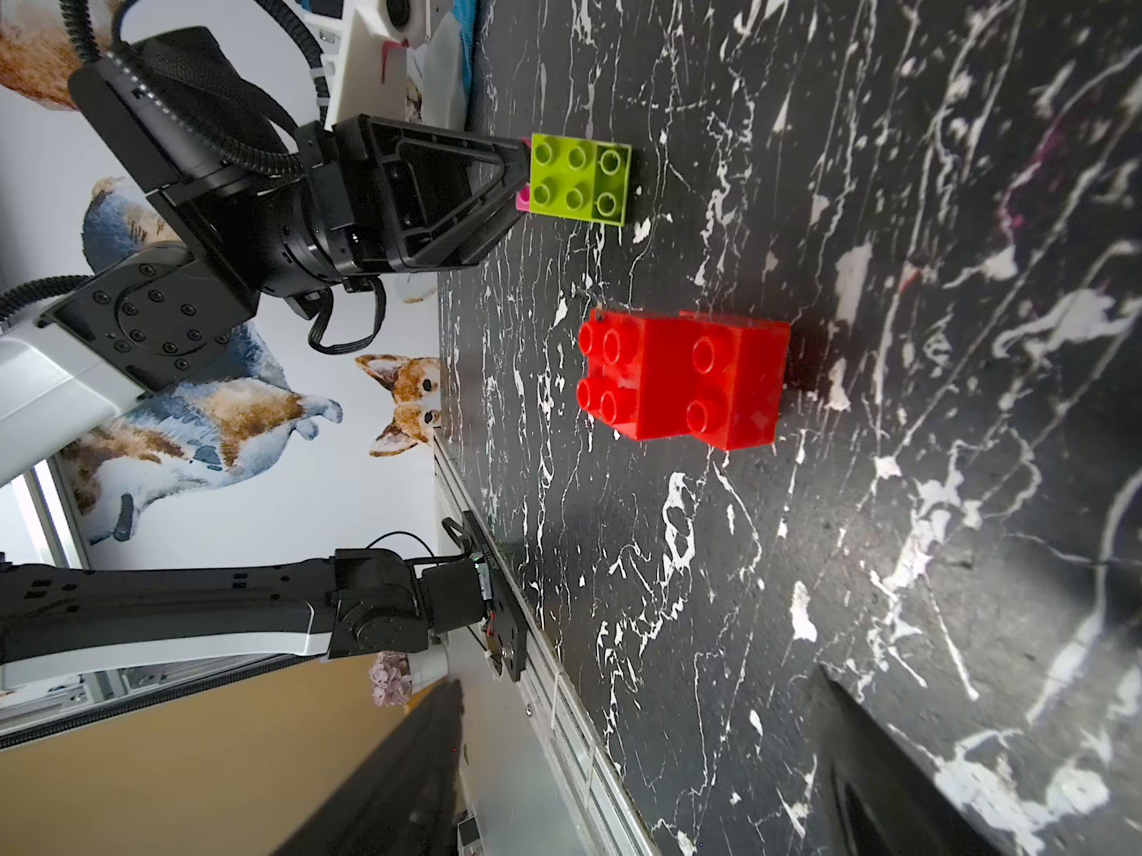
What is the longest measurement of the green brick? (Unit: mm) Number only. 45
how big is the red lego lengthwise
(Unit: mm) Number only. 58
